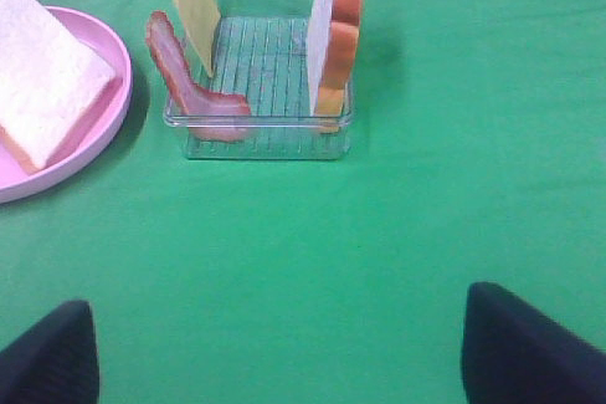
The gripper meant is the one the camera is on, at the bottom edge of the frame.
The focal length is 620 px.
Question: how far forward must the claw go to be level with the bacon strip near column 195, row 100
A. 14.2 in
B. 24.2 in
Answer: A. 14.2 in

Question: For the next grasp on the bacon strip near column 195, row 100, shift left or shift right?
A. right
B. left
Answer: B. left

